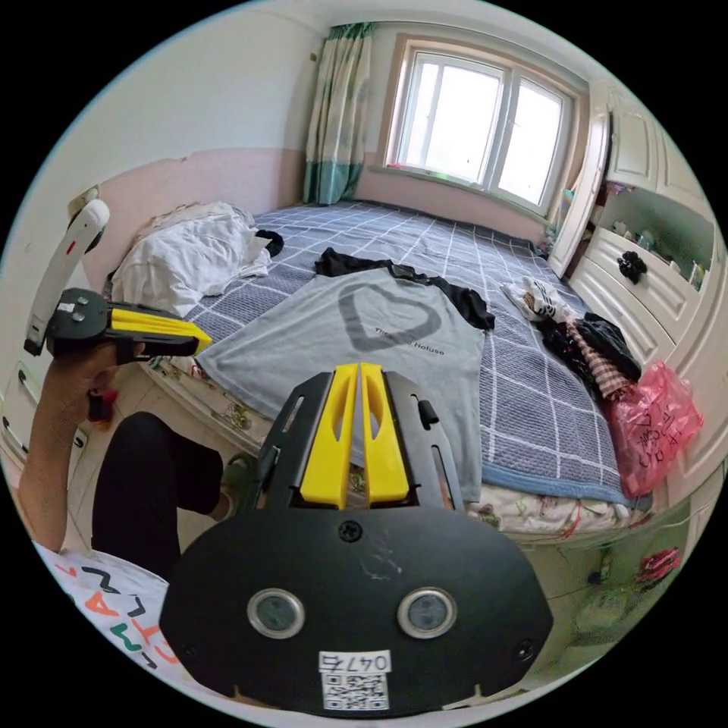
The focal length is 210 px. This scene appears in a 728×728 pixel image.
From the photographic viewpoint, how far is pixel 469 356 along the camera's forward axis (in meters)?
0.506

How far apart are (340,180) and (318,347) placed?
82.40 inches

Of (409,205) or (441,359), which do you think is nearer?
(441,359)

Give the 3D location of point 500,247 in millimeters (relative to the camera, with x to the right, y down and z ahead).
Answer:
(1208, -1066, 1495)

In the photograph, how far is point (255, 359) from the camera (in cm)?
40.8

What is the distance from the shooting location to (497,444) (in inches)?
14.33

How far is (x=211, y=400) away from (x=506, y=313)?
948 millimetres

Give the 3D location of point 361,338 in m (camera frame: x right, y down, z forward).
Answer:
(-0.010, -0.069, 0.505)

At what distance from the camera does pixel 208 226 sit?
57.7 centimetres

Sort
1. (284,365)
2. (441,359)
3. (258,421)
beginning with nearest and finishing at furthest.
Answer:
(258,421), (284,365), (441,359)

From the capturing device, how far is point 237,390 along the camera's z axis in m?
0.364

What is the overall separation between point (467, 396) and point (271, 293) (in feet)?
1.969

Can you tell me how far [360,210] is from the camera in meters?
1.632

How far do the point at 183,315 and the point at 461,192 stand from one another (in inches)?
89.19

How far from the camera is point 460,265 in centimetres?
97.0

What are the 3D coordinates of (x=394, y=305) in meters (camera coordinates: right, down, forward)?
(0.088, -0.185, 0.624)

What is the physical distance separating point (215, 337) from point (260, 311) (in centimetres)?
14.1

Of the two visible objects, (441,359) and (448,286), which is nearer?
(441,359)

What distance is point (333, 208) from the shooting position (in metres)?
1.618

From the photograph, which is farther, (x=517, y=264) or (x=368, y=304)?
(x=517, y=264)

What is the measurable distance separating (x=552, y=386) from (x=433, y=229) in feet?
4.851

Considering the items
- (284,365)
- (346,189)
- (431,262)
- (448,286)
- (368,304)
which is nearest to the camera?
(284,365)

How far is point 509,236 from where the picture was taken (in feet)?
5.121
